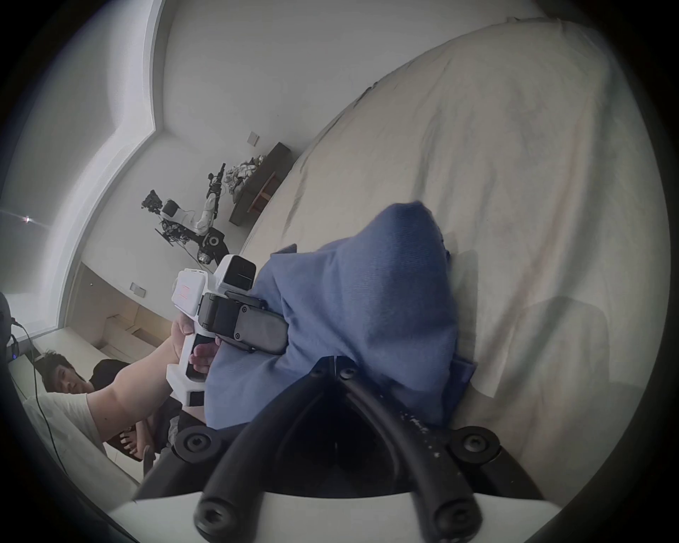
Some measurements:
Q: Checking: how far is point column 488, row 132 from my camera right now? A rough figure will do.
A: roughly 11 cm
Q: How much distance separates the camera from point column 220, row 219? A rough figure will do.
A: roughly 208 cm
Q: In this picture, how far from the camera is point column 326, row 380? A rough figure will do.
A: roughly 8 cm
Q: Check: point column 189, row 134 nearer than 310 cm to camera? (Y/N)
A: Y
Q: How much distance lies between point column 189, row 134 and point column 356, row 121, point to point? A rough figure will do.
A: roughly 243 cm
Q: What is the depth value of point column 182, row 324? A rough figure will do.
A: roughly 21 cm
